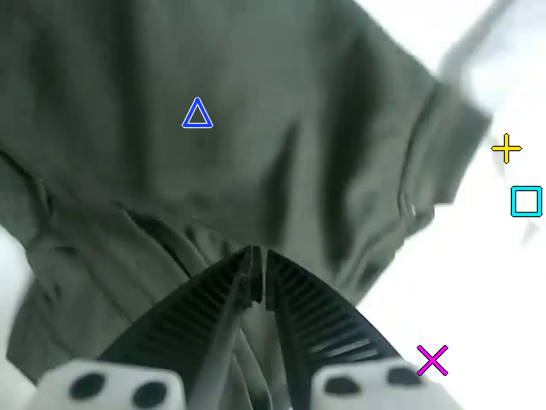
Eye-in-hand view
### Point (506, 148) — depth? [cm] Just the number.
19.8

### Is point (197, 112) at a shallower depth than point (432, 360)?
Yep.

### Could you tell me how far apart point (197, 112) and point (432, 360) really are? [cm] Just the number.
17.2

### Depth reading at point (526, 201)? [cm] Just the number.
20.4

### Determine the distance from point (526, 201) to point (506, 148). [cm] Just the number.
3.1

